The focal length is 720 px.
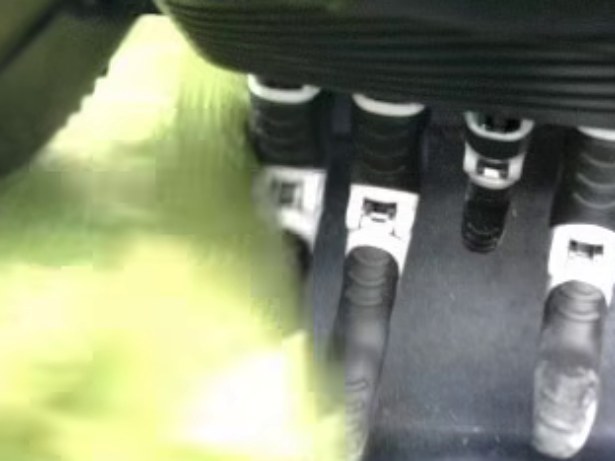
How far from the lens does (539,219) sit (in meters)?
0.368

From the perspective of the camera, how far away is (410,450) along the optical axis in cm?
38.1

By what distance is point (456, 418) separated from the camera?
1.258ft

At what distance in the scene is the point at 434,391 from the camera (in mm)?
391

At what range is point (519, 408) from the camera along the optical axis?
1.212ft
